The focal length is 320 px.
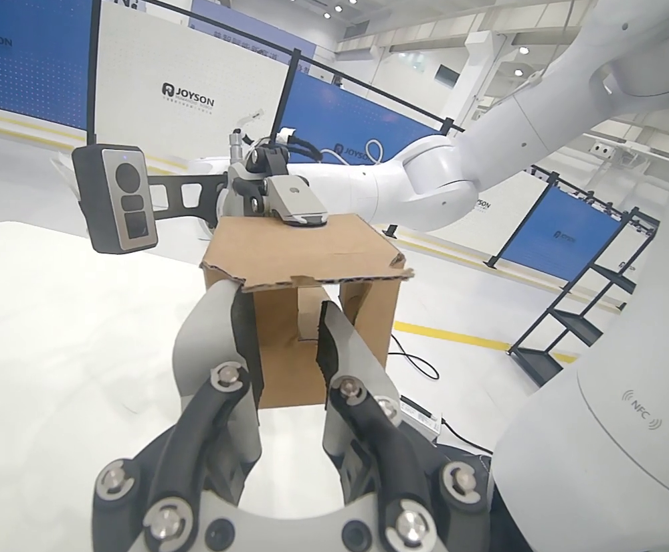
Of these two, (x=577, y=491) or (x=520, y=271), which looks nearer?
(x=577, y=491)

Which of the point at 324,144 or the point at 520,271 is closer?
the point at 324,144

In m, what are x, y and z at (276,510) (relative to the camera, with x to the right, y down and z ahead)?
(-0.056, 0.237, 0.294)

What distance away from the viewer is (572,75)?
37.4 cm

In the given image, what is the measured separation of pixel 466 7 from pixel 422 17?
65.2 cm

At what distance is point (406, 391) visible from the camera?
1.520m

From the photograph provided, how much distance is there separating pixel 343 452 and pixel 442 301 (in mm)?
2656

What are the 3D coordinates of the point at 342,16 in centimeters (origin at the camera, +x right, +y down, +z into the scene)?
(14.4, -448.8, 586.2)

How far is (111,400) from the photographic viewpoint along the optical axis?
308 mm

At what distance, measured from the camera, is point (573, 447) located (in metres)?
0.335

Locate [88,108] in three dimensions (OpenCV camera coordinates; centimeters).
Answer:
(-190.2, -132.5, 232.0)

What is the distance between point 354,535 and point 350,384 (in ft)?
0.125

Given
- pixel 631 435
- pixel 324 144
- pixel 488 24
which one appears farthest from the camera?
pixel 488 24

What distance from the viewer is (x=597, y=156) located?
15.218 ft

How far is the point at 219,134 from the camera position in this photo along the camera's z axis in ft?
8.693

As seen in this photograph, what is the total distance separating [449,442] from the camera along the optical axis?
133.0 centimetres

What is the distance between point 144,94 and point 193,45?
1.719ft

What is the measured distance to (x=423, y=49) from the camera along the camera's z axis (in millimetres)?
5374

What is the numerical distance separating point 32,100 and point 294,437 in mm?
3311

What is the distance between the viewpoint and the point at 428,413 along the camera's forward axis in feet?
4.359

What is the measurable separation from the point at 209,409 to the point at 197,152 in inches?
120.27

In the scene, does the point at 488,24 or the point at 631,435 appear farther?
the point at 488,24

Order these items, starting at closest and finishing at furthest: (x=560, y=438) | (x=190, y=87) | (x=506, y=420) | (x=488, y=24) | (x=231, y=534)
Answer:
(x=231, y=534) < (x=560, y=438) < (x=506, y=420) < (x=190, y=87) < (x=488, y=24)
